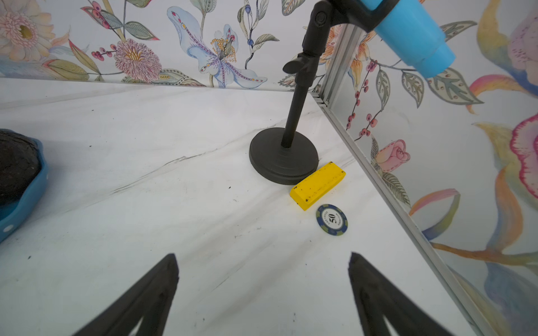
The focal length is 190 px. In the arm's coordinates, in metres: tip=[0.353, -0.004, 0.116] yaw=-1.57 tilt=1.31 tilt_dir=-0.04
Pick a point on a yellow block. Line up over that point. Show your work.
Yellow block: pixel (327, 176)
Going straight down, the gripper lands at: (247, 318)
Offset right in the image ≈ 0.105 m
Offset up in the image ≈ 0.153 m
Image right, in the arm's axes = (cos(yaw), sin(yaw)) = (cos(-1.57), sin(-1.57)) = (0.001, -1.000)
Image up, in the arm's axes = (-sin(yaw), cos(yaw)) = (1.000, 0.001)
Move = offset right × image right + offset up × image up = 0.105 × (0.001, -1.000) + 0.153 × (1.000, 0.001) = (0.153, -0.105) m
Goal = tip + move = (0.353, -0.004) + (0.153, -0.105) = (0.506, -0.109) m
Distance to move = √(0.153² + (-0.105)²) = 0.186 m
Already lined up (within 0.02 m)? 0.186 ≥ 0.02, so no
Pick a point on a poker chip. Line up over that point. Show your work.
Poker chip: pixel (331, 218)
Going straight down, the gripper lands at: (247, 318)
Offset right in the image ≈ 0.102 m
Offset up in the image ≈ 0.098 m
Image right, in the arm's axes = (cos(yaw), sin(yaw)) = (cos(-1.57), sin(-1.57)) = (0.001, -1.000)
Image up, in the arm's axes = (-sin(yaw), cos(yaw)) = (1.000, 0.001)
Move = offset right × image right + offset up × image up = 0.102 × (0.001, -1.000) + 0.098 × (1.000, 0.001) = (0.098, -0.102) m
Goal = tip + move = (0.353, -0.004) + (0.098, -0.102) = (0.451, -0.106) m
Distance to move = √(0.098² + (-0.102)²) = 0.141 m
Already lined up (within 0.02 m)? 0.141 ≥ 0.02, so no
